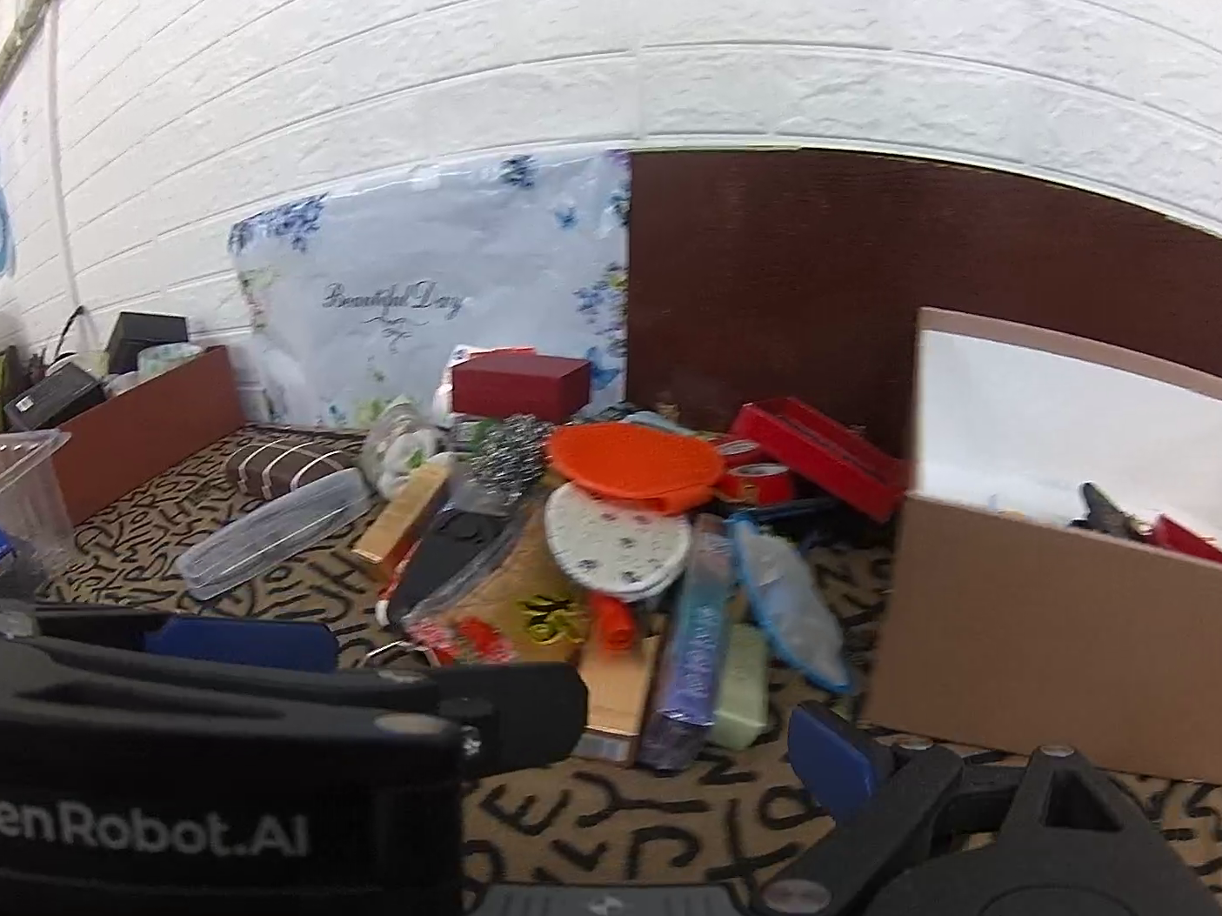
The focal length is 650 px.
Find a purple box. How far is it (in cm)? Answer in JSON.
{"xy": [694, 648], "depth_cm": 27.5}
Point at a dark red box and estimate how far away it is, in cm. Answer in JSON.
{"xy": [520, 383], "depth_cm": 40.2}
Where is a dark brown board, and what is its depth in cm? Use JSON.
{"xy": [911, 274], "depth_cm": 38.2}
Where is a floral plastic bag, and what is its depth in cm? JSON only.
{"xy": [424, 300], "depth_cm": 54.3}
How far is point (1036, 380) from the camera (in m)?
0.365
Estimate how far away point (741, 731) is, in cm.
26.0
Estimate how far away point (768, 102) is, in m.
0.383
